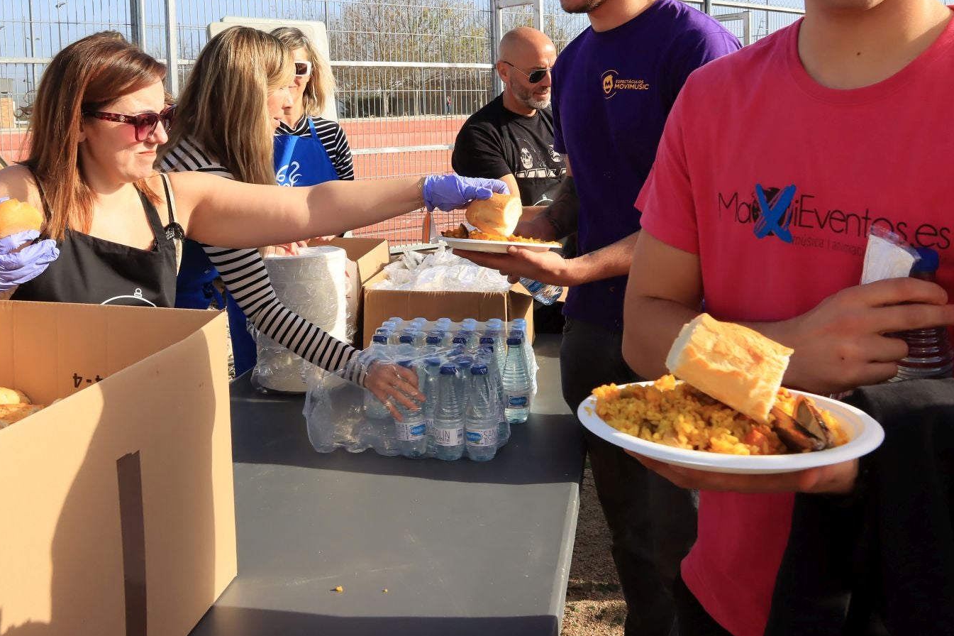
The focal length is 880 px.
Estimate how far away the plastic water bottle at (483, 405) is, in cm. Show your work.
Edge pixels: (483, 361), (481, 461)
Actual size ≈ 24.1 cm
Size in pixels = √((483 - 481)² + (461 - 361)²) = 100 px
Distance from the camera = focal length × actual size / size in pixels = 880 × 24.1 / 100 = 212.1 cm
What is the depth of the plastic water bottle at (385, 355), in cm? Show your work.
Edge pixels: (378, 334), (377, 419)
Actual size ≈ 21.4 cm
Size in pixels = √((378 - 377)² + (419 - 334)²) = 85 px
Distance from the camera = focal length × actual size / size in pixels = 880 × 21.4 / 85 = 221.6 cm
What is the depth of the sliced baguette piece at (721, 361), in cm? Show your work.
Edge pixels: (675, 339), (779, 390)
Actual size ≈ 14.0 cm
Size in pixels = √((779 - 675)² + (390 - 339)²) = 116 px
Distance from the camera = focal length × actual size / size in pixels = 880 × 14.0 / 116 = 106.2 cm
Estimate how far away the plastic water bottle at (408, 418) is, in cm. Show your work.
Edge pixels: (410, 358), (410, 458)
Actual size ≈ 23.9 cm
Size in pixels = 458 - 358 = 100 px
Distance from the camera = focal length × actual size / size in pixels = 880 × 23.9 / 100 = 210.3 cm
